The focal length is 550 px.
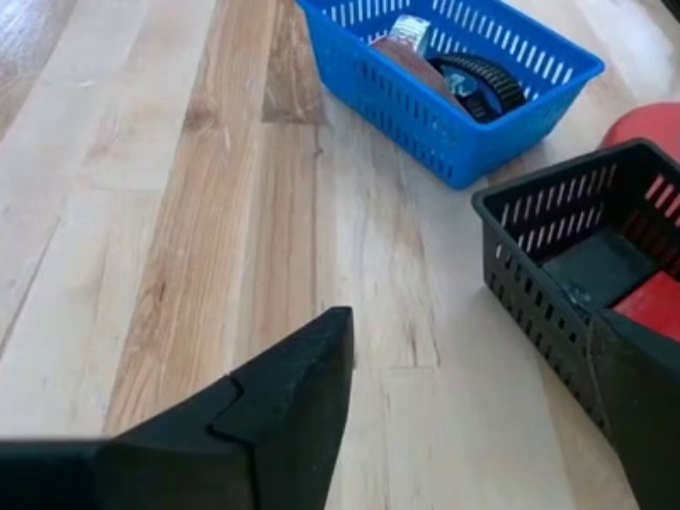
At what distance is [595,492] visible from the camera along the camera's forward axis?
0.20 metres

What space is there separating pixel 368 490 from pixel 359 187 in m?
0.16

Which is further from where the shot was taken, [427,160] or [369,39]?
[369,39]

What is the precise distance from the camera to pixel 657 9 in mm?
474

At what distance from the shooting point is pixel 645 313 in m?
0.23

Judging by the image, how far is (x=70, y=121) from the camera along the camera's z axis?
1.083 feet

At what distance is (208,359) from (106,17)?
285 mm

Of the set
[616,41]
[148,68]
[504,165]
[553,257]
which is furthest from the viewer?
[616,41]

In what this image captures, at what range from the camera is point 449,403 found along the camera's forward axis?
227 millimetres

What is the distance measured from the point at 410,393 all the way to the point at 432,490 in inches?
1.54

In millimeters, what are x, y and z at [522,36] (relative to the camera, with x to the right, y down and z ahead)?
(116, -139, 333)

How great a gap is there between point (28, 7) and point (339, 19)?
220 millimetres

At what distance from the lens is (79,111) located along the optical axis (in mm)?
336

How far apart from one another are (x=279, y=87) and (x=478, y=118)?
5.09 inches

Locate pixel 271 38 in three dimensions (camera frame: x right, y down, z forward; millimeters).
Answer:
(-48, -154, 399)

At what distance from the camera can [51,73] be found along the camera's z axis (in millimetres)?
358

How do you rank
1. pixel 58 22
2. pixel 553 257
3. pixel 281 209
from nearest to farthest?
pixel 553 257
pixel 281 209
pixel 58 22

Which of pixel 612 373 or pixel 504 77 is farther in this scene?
pixel 504 77

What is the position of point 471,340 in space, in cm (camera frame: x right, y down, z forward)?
(6.0, 3.9, 24.6)

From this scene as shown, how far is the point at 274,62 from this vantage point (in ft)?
1.25

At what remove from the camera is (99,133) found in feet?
1.07

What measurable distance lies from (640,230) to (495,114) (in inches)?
4.49

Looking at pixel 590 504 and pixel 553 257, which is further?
pixel 553 257
